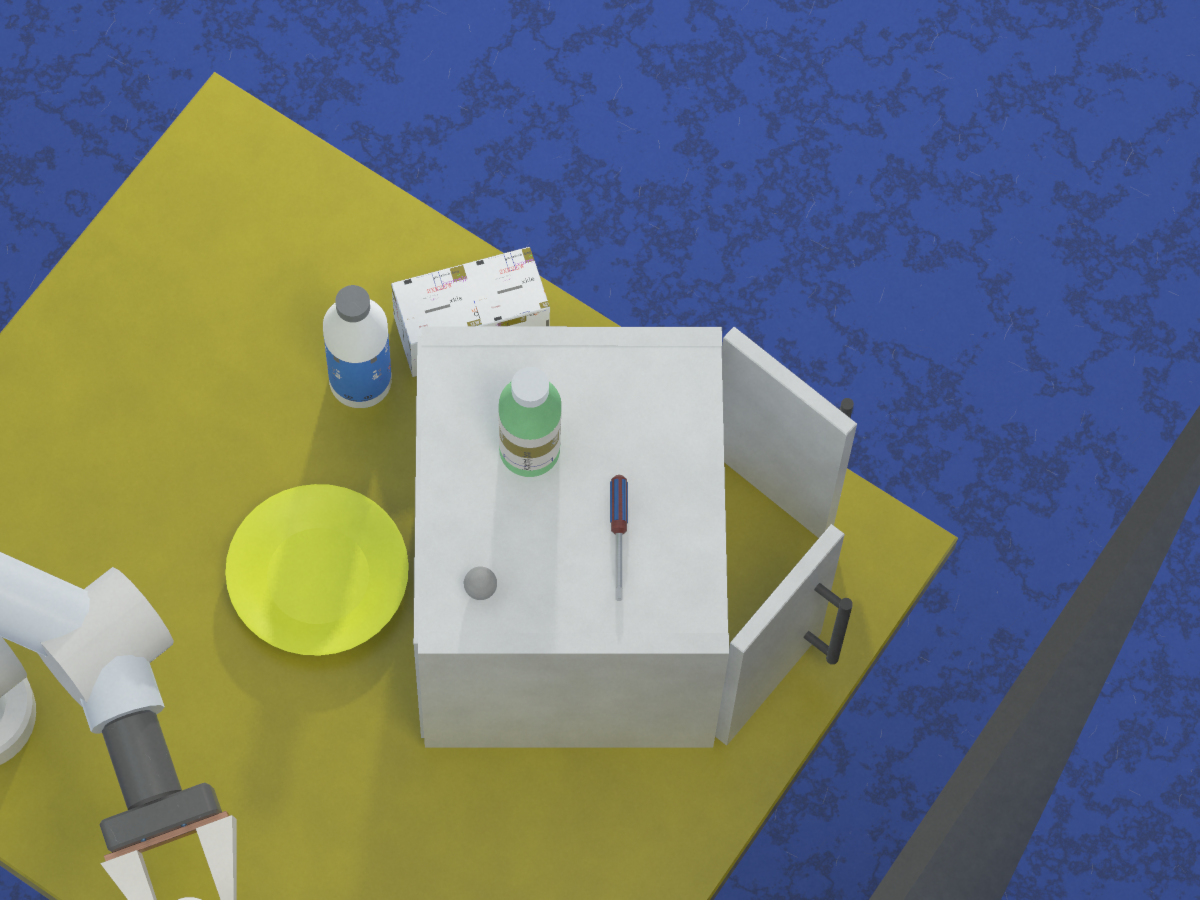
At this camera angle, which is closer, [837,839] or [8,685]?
[8,685]

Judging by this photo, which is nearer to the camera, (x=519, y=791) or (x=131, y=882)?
(x=131, y=882)

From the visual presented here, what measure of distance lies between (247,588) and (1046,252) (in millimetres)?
1488

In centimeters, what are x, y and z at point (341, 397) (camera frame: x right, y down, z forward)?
(-23.5, -4.8, 324.9)

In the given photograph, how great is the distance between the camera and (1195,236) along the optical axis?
4.351m

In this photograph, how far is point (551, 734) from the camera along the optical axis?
10.191ft

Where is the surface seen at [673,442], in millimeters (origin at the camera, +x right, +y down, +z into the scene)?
(61, -6, 2980)

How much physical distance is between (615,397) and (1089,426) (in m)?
1.381

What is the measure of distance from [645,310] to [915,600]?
3.797 ft

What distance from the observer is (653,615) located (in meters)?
2.922

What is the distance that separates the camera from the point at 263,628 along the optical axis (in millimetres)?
3158

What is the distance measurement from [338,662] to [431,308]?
12.99 inches

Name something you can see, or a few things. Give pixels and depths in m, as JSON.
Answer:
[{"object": "bottle", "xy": [357, 349], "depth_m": 3.144}, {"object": "screwdriver", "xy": [619, 524], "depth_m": 2.936}]

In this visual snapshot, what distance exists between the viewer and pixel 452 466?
2968mm

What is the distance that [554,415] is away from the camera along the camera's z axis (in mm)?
2879

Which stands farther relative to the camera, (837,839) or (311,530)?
(837,839)

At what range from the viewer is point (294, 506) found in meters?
3.206

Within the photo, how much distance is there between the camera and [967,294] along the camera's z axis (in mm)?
4314
